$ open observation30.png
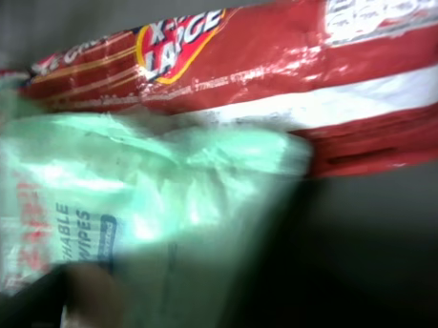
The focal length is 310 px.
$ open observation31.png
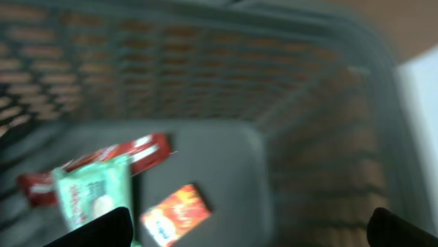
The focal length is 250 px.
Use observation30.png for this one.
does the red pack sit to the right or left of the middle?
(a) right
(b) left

a

